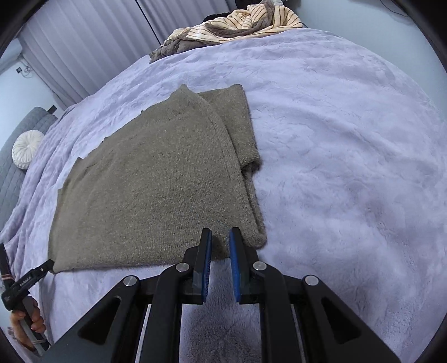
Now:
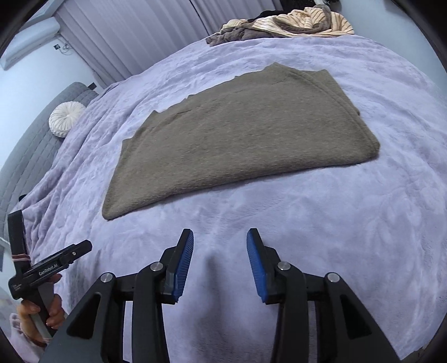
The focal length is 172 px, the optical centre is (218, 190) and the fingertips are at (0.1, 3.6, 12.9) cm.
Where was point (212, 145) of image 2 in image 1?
[90, 223]
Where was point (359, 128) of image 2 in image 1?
[236, 203]
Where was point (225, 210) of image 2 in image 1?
[100, 290]
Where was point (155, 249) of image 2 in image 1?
[73, 310]
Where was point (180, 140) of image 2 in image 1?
[79, 208]
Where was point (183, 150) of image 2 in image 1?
[77, 224]
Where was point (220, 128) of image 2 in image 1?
[100, 199]
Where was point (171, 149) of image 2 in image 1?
[73, 219]
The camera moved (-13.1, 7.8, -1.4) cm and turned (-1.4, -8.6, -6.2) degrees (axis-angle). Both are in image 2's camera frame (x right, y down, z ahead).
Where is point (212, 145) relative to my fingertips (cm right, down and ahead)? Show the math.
Same point in image 1: (90, 223)
Lens distortion: too large to triangulate
Depth ≈ 21.4 cm
Right of the camera ≈ -0.9 cm
Down from the camera ≈ -5.8 cm
Offset = (right, down, depth) − fingertips = (-0.9, -5.8, 21.4) − (0.1, 3.6, 12.9) = (-1.0, -9.4, 8.5) cm
Between the fingers? no
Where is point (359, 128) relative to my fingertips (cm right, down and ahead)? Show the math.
Same point in image 1: (236, 203)
Lens distortion: too large to triangulate
Depth ≈ 13.7 cm
Right of the camera ≈ 16.1 cm
Down from the camera ≈ -7.0 cm
Offset = (right, down, depth) − fingertips = (16.1, -7.0, 13.7) − (0.1, 3.6, 12.9) = (16.0, -10.6, 0.8) cm
Between the fingers? no
